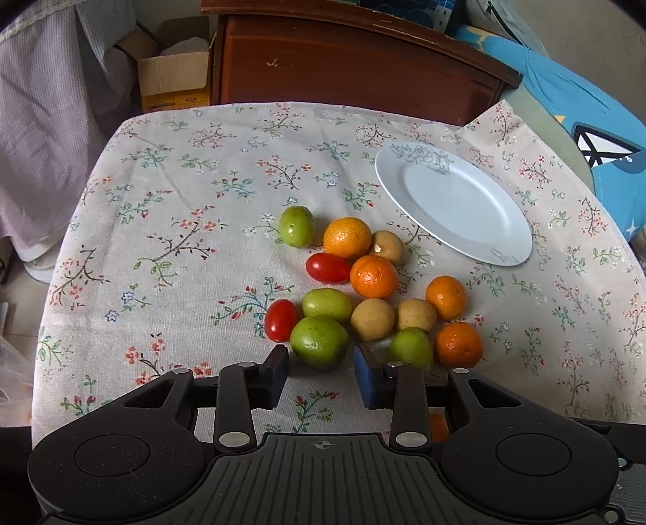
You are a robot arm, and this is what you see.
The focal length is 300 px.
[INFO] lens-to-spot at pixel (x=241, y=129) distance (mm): 314
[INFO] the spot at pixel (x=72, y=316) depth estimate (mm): 146
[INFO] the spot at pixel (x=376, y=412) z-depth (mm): 160
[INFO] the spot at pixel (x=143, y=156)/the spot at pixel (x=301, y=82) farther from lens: spot at pixel (x=301, y=82)
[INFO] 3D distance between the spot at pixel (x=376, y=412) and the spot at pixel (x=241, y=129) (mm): 322
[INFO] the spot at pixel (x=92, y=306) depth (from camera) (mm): 155
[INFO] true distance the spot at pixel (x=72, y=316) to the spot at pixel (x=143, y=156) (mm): 188
